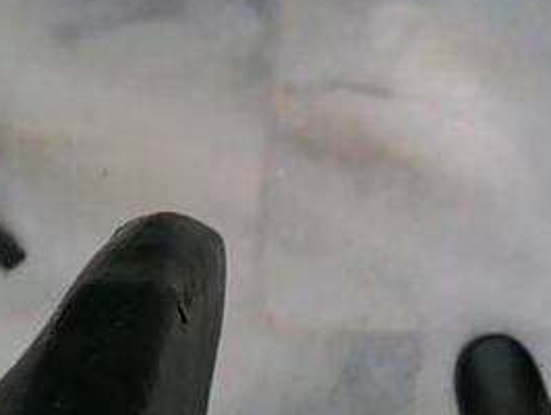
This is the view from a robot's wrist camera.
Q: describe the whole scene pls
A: The camera looks at a pale, mottled stone-look surface with visible tile joints and some darker streaks. Dark rounded tips poke in from the bottom, and part of a small dark item shows at the left edge. Nothing is being held.
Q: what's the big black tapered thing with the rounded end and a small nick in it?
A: Looks like a gripper finger
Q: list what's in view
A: Two dark rounded gripper fingertips, a small dark object at the left edge, and a pale stone-look tiled floor.
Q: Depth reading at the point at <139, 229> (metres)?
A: 0.090 m
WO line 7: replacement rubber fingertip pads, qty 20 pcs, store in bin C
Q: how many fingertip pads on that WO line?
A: The work order line lists 20 pcs.
